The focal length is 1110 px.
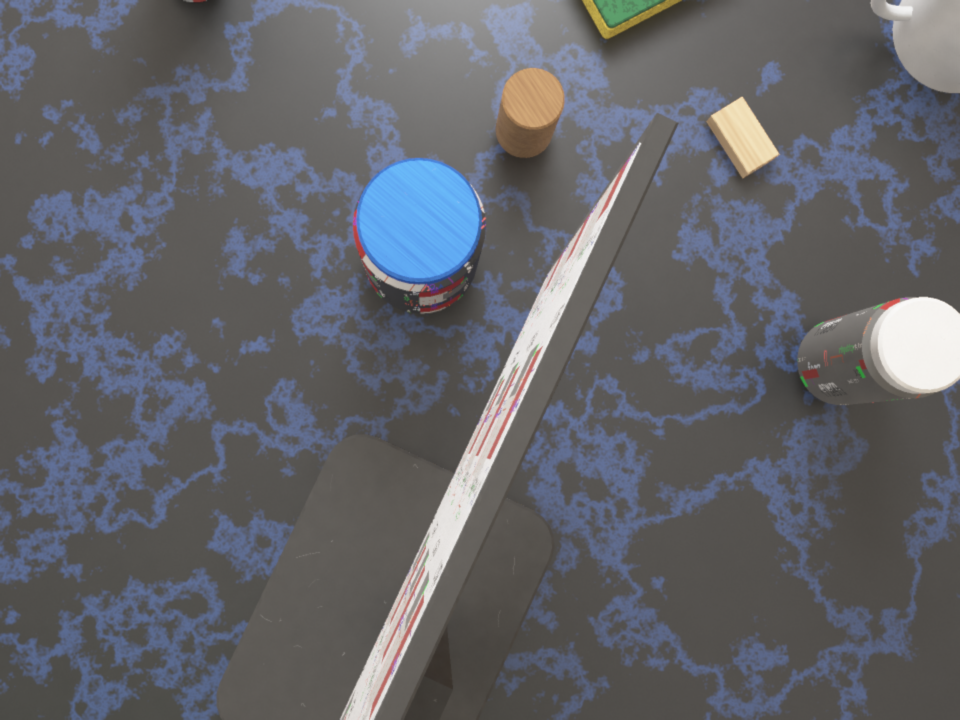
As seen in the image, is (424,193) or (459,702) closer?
(424,193)

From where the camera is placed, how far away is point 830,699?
0.777m

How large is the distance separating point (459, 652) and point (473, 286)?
9.99 inches

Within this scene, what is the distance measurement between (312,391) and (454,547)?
0.439 metres

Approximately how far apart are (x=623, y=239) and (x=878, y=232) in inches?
20.03

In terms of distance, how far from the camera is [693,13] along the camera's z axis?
2.656ft

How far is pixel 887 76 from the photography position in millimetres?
813

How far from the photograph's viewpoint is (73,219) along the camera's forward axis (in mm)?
778

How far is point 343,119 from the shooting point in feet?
2.598

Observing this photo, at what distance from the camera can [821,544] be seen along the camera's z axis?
0.784m

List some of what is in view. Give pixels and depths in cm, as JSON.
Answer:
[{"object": "block", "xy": [742, 137], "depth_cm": 78.8}]

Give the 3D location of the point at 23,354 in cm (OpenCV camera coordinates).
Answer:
(-31.6, -0.4, 76.9)

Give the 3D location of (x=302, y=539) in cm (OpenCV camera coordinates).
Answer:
(-12.1, 12.3, 75.9)

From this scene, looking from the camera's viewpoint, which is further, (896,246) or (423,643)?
(896,246)

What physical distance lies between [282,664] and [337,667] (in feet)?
0.122

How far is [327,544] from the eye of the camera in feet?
2.490

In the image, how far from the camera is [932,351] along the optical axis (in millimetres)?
651

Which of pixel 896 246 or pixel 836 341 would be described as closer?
pixel 836 341
